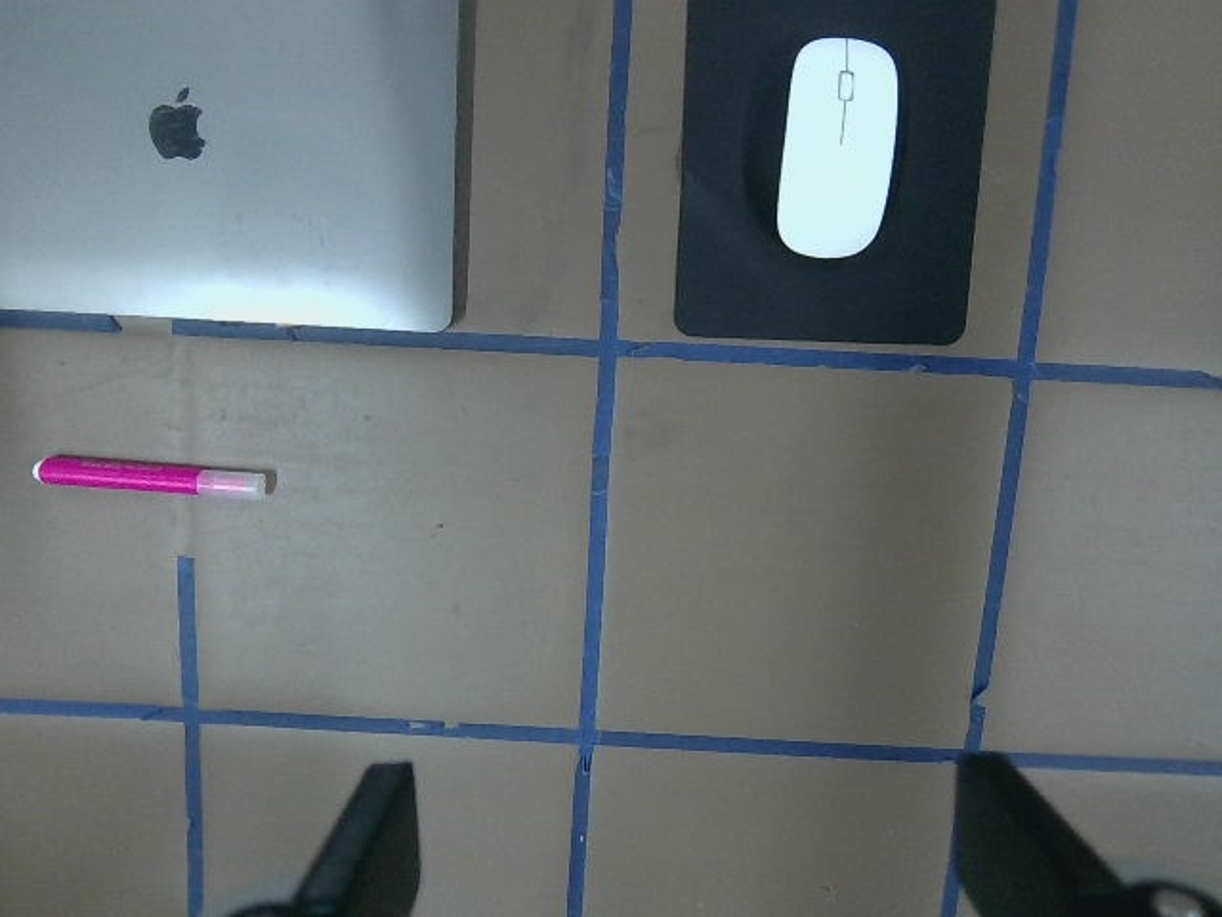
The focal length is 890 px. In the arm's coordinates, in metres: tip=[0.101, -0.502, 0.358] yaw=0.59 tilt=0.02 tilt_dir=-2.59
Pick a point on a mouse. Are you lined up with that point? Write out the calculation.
Mouse: pixel (837, 157)
Going straight down, the gripper lands at: (646, 488)
Offset right in the picture: about 0.103 m
Offset up in the picture: about 0.179 m
Picture right, in the arm's axes = (cos(yaw), sin(yaw)) = (cos(0.59), sin(0.59)) = (0.831, 0.556)
Picture up, in the arm's axes = (-sin(yaw), cos(yaw)) = (-0.556, 0.831)
Move = offset right * picture right + offset up * picture up = 0.103 * (0.831, 0.556) + 0.179 * (-0.556, 0.831) = (-0.014, 0.206) m
Goal = tip + move = (0.101, -0.502) + (-0.014, 0.206) = (0.087, -0.296) m
Distance to move = sqrt((-0.014)^2 + 0.206^2) = 0.206 m
Lined up (within 0.02 m)? 0.206 >= 0.02, so no
